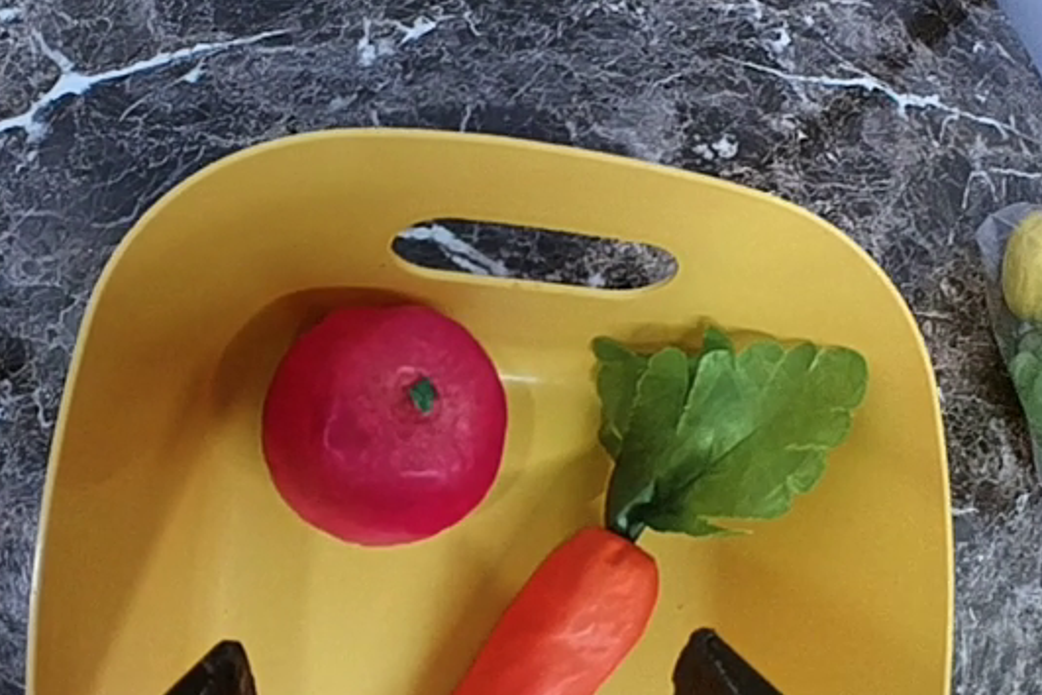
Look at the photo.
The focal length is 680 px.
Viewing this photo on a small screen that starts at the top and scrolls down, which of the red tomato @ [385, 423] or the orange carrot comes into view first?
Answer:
The red tomato.
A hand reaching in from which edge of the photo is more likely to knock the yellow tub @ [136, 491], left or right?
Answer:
Left.
